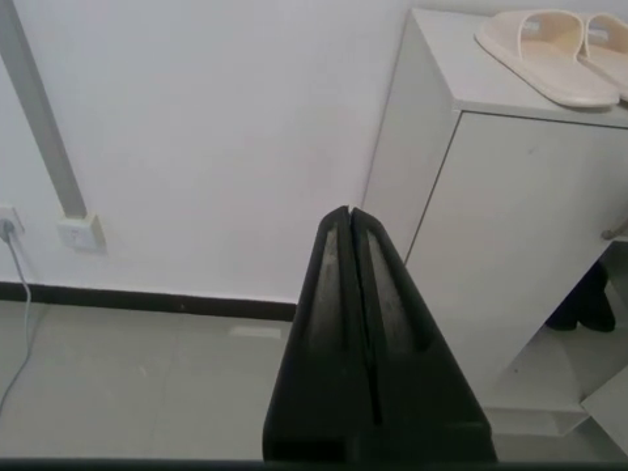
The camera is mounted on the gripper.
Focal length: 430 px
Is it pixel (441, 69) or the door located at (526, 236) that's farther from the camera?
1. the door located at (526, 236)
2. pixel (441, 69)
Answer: 1
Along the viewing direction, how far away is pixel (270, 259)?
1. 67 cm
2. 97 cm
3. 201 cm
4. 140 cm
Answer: 1
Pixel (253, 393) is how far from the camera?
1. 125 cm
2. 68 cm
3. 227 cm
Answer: 2
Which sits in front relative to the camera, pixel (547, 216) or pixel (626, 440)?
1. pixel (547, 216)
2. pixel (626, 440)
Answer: 1
